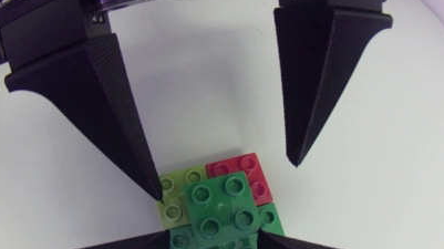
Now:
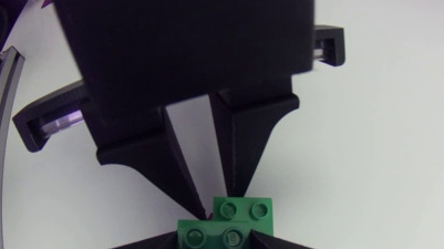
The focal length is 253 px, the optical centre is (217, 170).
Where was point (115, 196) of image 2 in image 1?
[94, 169]
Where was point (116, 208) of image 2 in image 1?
[94, 183]
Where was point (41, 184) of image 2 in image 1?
[12, 145]
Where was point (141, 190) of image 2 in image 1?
hidden
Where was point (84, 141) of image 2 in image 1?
hidden
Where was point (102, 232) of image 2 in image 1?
[73, 208]
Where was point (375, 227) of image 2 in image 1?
[371, 238]
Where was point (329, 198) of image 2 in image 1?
[329, 202]
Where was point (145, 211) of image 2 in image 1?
[127, 190]
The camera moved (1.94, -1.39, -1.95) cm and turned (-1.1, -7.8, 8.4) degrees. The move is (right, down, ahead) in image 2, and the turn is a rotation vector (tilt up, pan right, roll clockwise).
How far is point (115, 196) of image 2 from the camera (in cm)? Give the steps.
In image 1: (94, 169)
Lens distortion: too large to triangulate
Estimated depth ~ 18.9 cm
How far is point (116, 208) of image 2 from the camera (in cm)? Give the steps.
In image 1: (94, 183)
Lens distortion: too large to triangulate
Estimated depth ~ 18.5 cm
